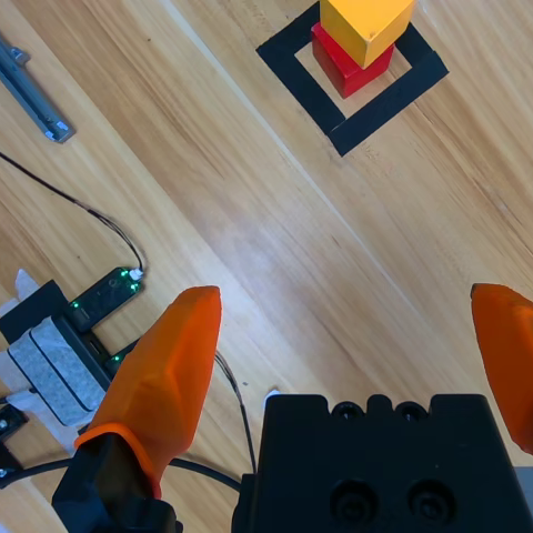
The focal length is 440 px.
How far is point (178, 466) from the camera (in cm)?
33.6
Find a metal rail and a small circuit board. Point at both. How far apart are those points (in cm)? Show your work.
Metal rail: at (19, 78), depth: about 30.5 cm
Small circuit board: at (91, 301), depth: about 31.6 cm
Difference in the image plane: about 16.5 cm
Depth difference = 31.6 - 30.5 = 1.1 cm
Straight-line distance = sqrt(difference in the image plane^2 + depth difference^2) = sqrt(16.5^2 + 1.1^2) = 16.5 cm
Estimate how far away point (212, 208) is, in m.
0.326
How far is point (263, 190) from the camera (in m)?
0.326
